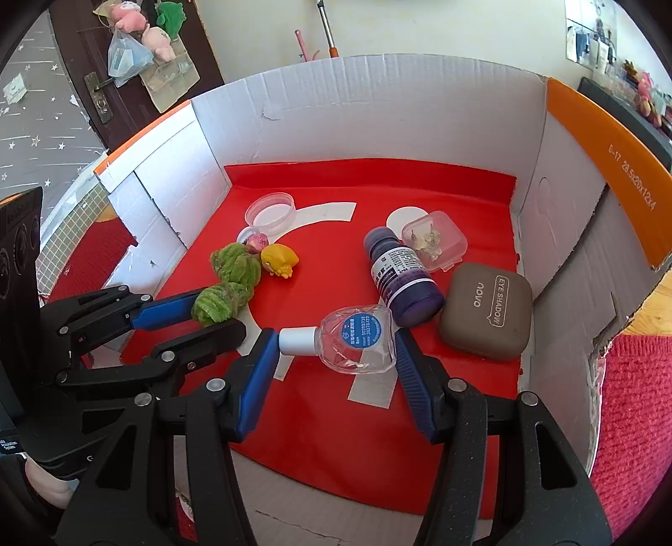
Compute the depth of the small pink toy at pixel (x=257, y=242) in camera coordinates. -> Close to 0.17 meters.
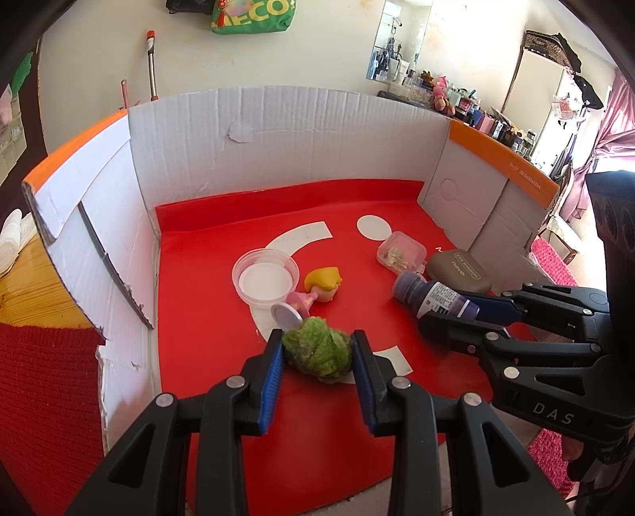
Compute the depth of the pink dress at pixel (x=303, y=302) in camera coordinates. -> Close to 0.13 meters.
